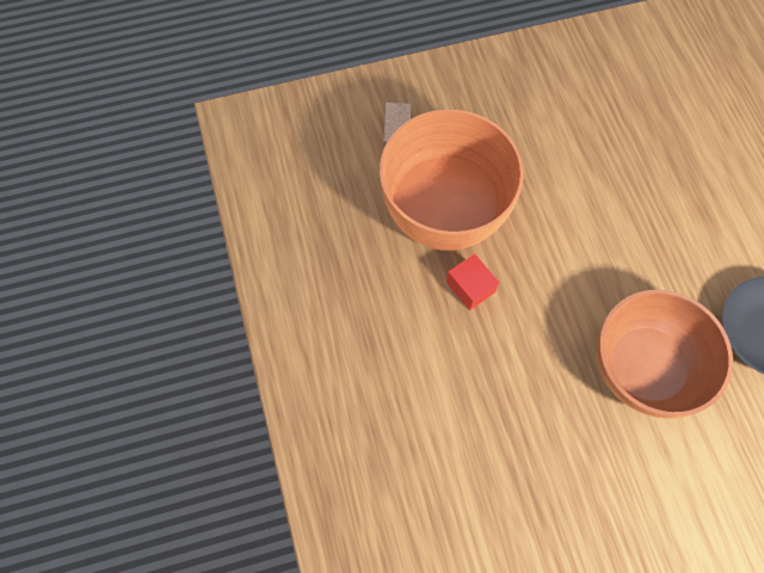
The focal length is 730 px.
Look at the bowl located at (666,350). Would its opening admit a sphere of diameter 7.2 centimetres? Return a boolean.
true
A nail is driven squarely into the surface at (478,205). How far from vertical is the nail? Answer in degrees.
0
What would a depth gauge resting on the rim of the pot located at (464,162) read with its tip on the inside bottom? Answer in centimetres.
7.1
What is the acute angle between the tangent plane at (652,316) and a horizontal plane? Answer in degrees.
49
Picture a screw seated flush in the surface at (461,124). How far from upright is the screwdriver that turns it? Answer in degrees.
85
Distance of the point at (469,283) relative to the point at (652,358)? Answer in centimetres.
21.2
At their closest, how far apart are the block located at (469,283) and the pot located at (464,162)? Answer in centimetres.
1.0
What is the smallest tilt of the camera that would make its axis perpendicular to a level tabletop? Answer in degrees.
22
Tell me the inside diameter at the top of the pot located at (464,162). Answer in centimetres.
14.8
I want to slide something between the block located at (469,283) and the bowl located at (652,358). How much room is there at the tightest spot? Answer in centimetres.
11.5
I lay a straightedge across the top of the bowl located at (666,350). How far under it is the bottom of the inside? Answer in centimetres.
4.8
